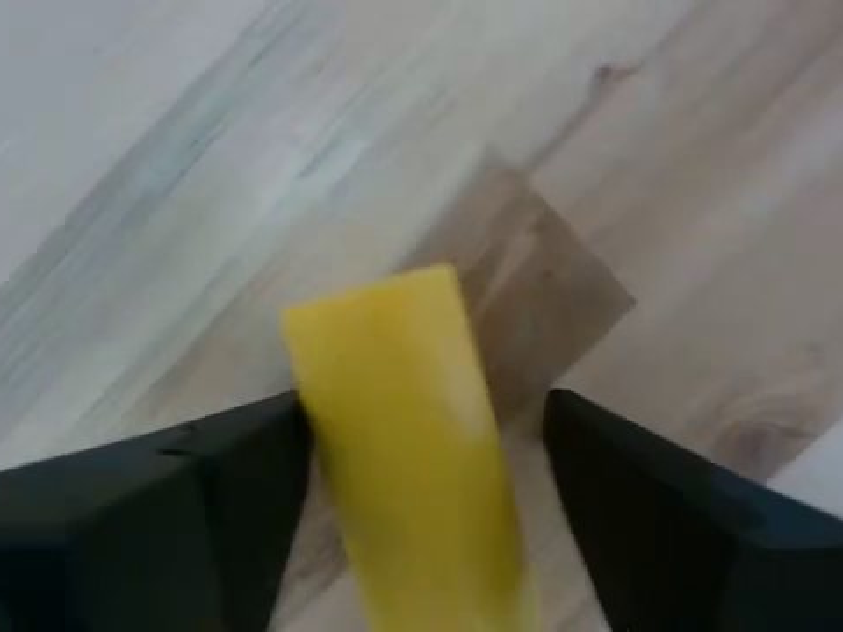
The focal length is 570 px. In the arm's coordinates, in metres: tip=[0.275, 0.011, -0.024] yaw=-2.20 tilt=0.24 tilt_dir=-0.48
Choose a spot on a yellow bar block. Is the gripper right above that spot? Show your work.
Yellow bar block: at (410, 438)
Where the gripper would land: (432, 420)
Error right in the image ~ -0.005 m
Error up in the image ~ 0.005 m (measured in the arm's xy plane; from this camera angle, the point appears below the landing spot)
Image right, in the arm's axes = (cos(yaw), sin(yaw)) = (cos(-2.20), sin(-2.20)) = (-0.589, -0.808)
Image up, in the arm's axes = (-sin(yaw), cos(yaw)) = (0.808, -0.589)
Move = error right * image right + error up * image up = -0.005 * (-0.589, -0.808) + 0.005 * (0.808, -0.589) = (0.007, 0.001) m
New position = tip + move = (0.275, 0.011) + (0.007, 0.001) = (0.282, 0.012) m
Length of the move = sqrt(0.007**2 + 0.001**2) = 0.007 m
Lined up (within 0.02 m)? 0.007 < 0.02, so yes
